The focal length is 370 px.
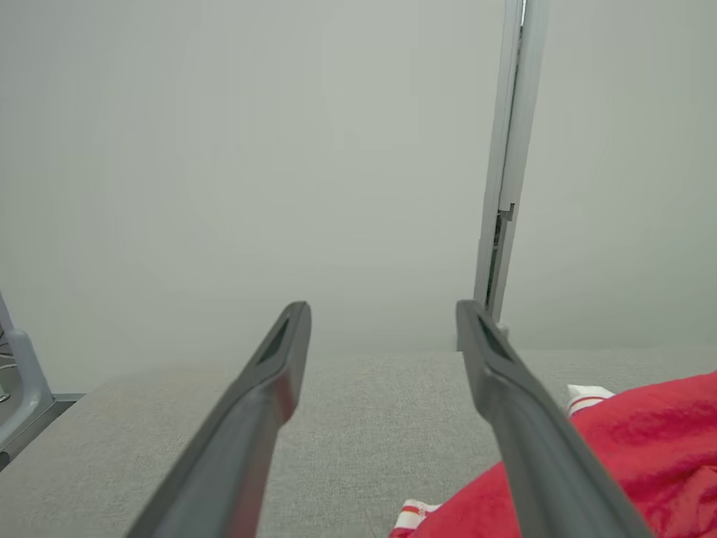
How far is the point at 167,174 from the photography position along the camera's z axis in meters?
0.689

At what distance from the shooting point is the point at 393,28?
0.612m

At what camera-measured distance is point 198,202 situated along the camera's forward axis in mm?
704

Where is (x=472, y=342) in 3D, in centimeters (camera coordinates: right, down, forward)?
(2.8, 1.8, 8.7)

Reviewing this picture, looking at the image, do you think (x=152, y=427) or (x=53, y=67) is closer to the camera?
(x=152, y=427)

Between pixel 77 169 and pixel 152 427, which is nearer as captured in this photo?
pixel 152 427

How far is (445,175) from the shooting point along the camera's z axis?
2.245 ft

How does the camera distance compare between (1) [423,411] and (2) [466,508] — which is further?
(1) [423,411]

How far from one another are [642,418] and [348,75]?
2.067ft

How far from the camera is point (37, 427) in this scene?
33.12 inches

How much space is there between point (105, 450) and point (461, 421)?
1.021ft

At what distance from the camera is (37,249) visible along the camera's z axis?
732mm

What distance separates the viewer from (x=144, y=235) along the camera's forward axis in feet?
2.373

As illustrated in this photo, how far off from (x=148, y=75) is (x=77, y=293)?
442 mm

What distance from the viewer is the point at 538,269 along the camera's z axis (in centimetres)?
73.4

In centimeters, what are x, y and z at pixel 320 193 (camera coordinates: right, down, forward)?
(-6.9, -13.9, 69.7)

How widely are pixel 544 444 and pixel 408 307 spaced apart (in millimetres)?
714
